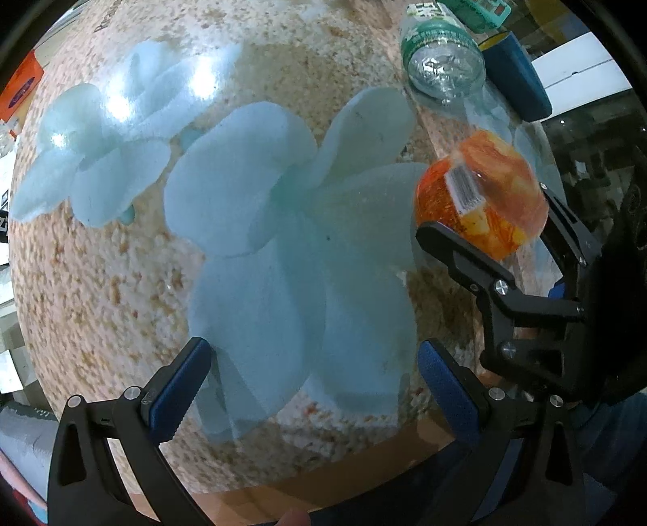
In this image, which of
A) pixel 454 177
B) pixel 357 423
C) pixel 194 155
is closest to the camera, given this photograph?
pixel 454 177

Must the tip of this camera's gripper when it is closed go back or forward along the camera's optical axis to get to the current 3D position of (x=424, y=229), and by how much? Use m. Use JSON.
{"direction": "back", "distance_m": 0.046}

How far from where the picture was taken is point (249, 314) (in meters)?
0.120

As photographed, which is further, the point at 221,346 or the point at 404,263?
the point at 404,263

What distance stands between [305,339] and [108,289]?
4.48 inches

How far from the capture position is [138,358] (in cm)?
10.4

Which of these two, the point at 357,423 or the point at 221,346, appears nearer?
the point at 221,346

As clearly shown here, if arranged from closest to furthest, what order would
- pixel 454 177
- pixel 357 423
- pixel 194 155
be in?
1. pixel 454 177
2. pixel 194 155
3. pixel 357 423

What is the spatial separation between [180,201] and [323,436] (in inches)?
6.29

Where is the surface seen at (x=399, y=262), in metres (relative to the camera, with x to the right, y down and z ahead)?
(0.047, -0.004, 0.141)

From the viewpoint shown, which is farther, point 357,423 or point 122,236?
point 357,423

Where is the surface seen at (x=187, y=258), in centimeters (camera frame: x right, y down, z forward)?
(-6.6, -0.5, 11.2)

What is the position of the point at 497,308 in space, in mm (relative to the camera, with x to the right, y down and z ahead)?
(63, 14, 70)

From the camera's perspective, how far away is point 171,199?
10.9 cm

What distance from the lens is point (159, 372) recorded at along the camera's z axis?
75 mm

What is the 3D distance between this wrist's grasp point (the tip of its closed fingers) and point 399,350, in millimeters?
53

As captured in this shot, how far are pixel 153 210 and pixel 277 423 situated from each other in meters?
0.137

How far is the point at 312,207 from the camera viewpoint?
0.423ft

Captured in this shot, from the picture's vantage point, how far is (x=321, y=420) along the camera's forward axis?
5.13 inches

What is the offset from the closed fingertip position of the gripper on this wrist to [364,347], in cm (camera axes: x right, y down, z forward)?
(2.6, 1.0, 0.5)

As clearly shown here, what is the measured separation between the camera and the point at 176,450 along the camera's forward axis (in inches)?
4.22

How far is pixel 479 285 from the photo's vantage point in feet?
0.241

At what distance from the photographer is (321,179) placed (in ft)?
0.428

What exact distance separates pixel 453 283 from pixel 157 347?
0.614ft

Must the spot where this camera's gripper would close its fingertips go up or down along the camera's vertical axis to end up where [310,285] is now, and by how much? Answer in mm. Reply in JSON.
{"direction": "up", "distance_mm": 26}

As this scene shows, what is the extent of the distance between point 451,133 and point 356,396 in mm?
209
